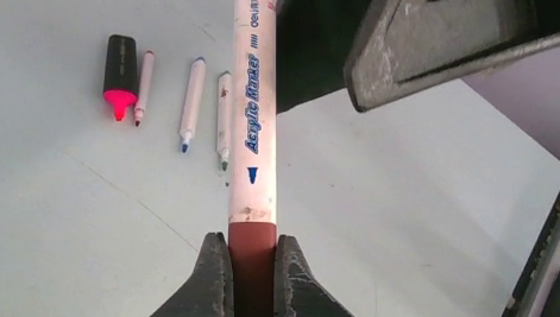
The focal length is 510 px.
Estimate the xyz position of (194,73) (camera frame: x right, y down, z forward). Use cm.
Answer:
(-7.9, -7.9, 47.6)

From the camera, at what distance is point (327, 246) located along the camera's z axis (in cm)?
42.5

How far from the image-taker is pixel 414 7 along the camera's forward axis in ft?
0.451

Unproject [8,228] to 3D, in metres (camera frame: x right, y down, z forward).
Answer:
(-0.182, 0.047, 0.335)

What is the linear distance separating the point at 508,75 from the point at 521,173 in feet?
0.500

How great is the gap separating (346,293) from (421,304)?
7.1 centimetres

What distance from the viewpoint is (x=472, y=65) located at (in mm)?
145

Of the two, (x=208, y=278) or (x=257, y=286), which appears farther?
(x=257, y=286)

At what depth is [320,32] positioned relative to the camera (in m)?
0.199

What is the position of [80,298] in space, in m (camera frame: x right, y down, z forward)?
(-0.131, 0.092, 0.325)

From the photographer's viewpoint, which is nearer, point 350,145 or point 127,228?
point 127,228

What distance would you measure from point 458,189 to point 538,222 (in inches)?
3.93

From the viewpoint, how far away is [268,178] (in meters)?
0.140

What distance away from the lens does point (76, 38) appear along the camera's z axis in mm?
457

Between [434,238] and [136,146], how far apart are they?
28.1cm

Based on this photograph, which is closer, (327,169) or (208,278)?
(208,278)

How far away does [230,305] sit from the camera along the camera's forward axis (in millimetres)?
96

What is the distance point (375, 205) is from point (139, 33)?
275mm

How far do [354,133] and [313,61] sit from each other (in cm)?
32.7

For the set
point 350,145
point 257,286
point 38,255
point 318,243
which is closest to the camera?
point 257,286

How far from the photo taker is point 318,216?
44.0 centimetres

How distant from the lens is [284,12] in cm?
19.2

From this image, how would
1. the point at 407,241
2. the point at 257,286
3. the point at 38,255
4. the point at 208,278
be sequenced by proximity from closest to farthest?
1. the point at 208,278
2. the point at 257,286
3. the point at 38,255
4. the point at 407,241
